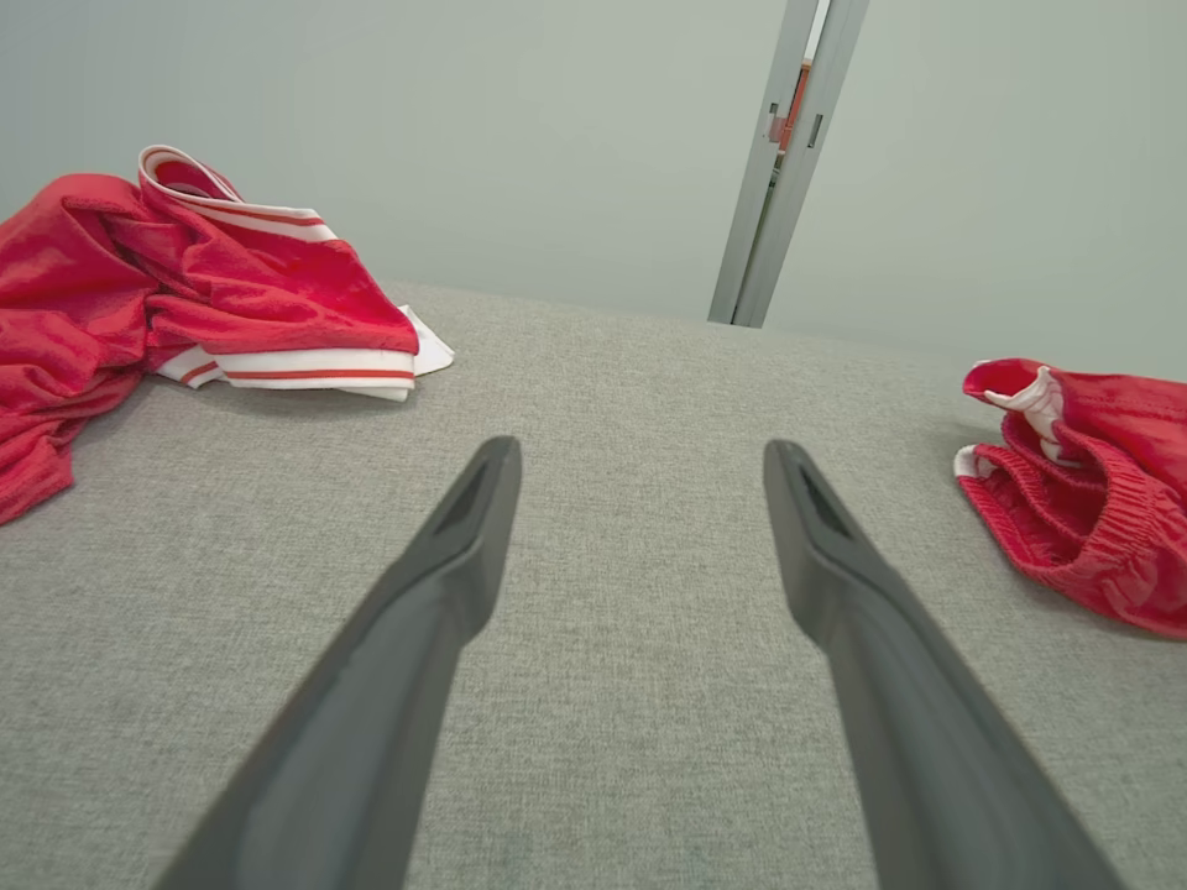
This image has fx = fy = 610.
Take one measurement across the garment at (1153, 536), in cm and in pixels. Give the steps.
True span: about 11.1 cm
Edges: (1140, 626), (1177, 384)
Span in pixels = sqrt((1177 - 1140)^2 + (626 - 384)^2) = 245 px
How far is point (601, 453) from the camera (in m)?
0.296
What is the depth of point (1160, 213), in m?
0.732
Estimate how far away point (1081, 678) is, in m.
0.233
